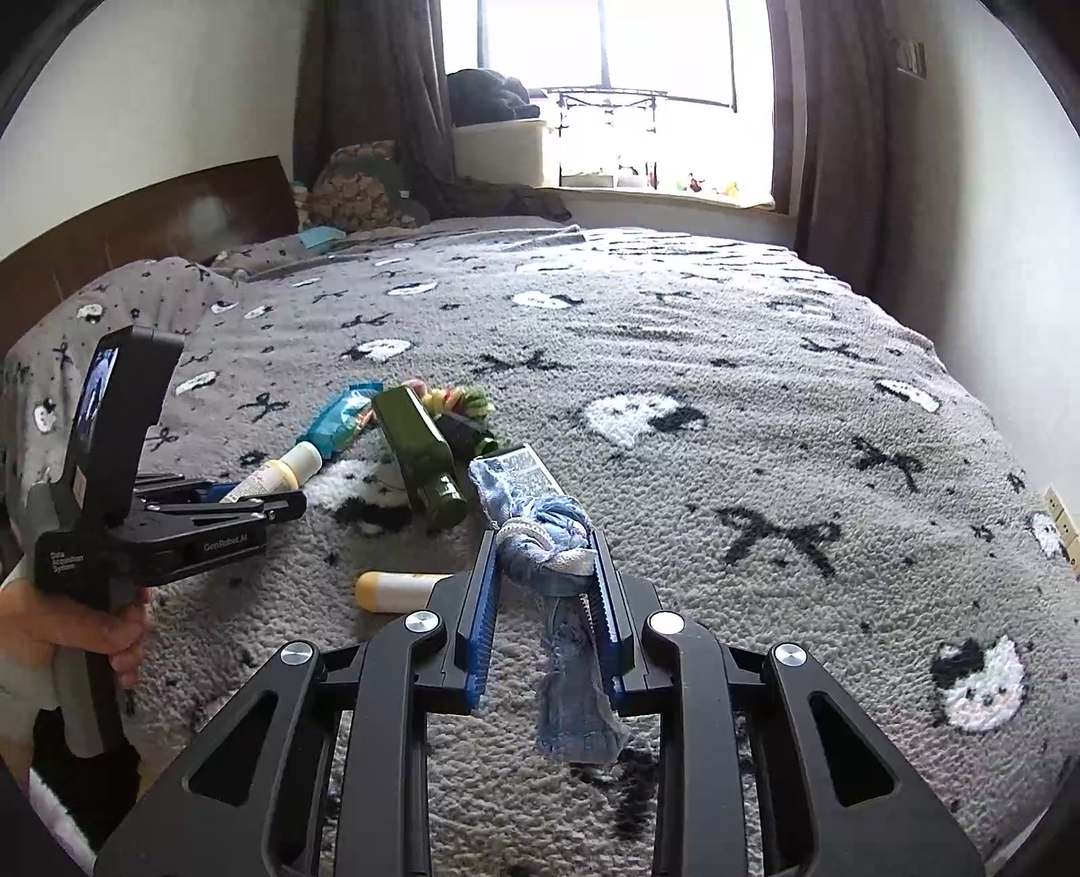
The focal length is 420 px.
Q1. If the frame were rotated by one half-turn, where would the knotted blue-white rag sit relative to the round lid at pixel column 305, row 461, left or right?
A1. Left

Q2. Were the knotted blue-white rag swapped with the round lid, would the knotted blue-white rag move toward the right side of the frame?
A2. No

